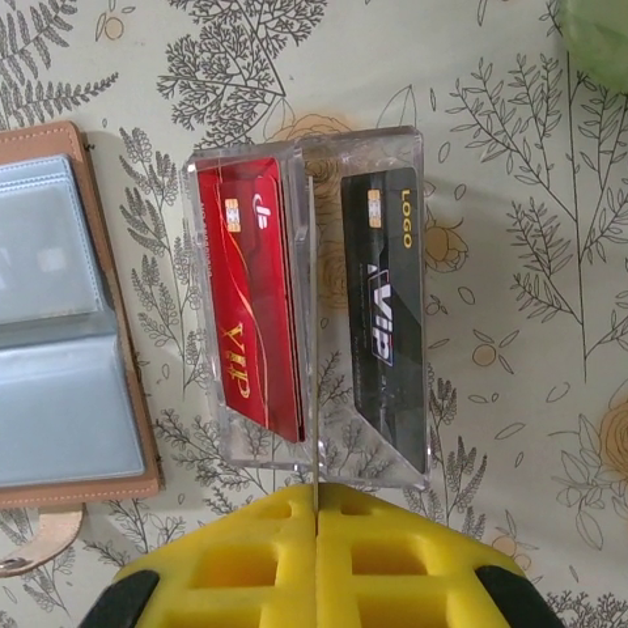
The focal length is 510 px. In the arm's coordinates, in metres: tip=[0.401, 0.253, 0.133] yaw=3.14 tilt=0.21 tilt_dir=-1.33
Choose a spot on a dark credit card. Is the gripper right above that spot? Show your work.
Dark credit card: at (381, 216)
Going straight down, the gripper lands at: (325, 336)
Offset right in the picture ≈ 0.017 m
Offset up in the picture ≈ 0.049 m
Picture right, in the arm's axes = (cos(yaw), sin(yaw)) = (cos(3.14), sin(3.14)) = (-1.000, 0.002)
Picture up, in the arm's axes = (-sin(yaw), cos(yaw)) = (-0.002, -1.000)
Move = offset right * picture right + offset up * picture up = 0.017 * (-1.000, 0.002) + 0.049 * (-0.002, -1.000) = (-0.017, -0.049) m
Goal = tip + move = (0.401, 0.253) + (-0.017, -0.049) = (0.384, 0.204) m
Distance to move = sqrt((-0.017)^2 + (-0.049)^2) = 0.052 m
Lined up (within 0.02 m)? 0.052 >= 0.02, so no
